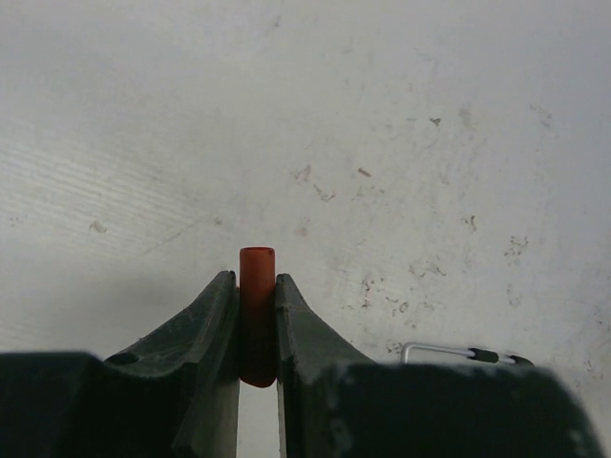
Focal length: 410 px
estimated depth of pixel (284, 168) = 288 mm
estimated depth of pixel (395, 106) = 342 mm
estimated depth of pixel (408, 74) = 351 mm
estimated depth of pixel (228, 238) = 265 mm
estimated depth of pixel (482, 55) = 399 mm
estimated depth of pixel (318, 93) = 305 mm
